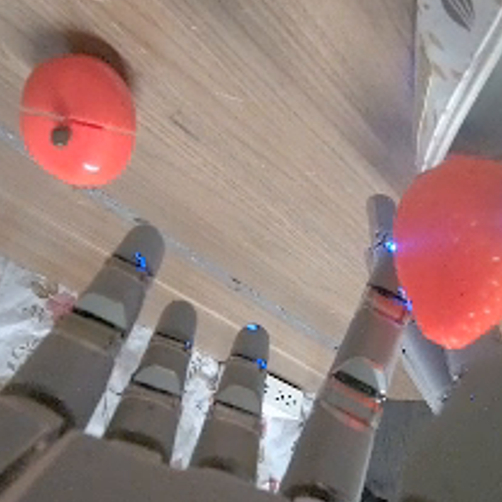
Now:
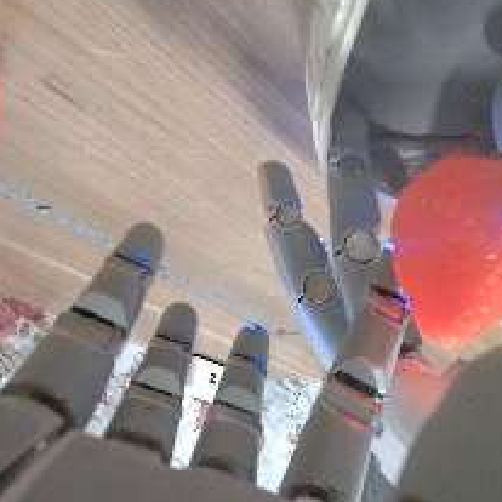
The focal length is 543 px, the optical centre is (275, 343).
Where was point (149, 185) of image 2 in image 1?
[241, 207]
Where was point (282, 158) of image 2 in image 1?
[375, 192]
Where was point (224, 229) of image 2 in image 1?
[302, 249]
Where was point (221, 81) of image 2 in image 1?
[327, 124]
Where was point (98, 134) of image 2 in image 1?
[206, 162]
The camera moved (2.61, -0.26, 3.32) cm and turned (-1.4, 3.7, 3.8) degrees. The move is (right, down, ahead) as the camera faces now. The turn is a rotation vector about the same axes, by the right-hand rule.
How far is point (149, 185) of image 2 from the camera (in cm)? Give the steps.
Same point in image 1: (241, 207)
Lens distortion: small, but non-square pixels can throw off triangulation
Depth by eye ~ 34.8 cm
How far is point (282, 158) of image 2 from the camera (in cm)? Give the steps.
Same point in image 1: (375, 192)
Lens distortion: small, but non-square pixels can throw off triangulation
Depth by eye ~ 30.0 cm
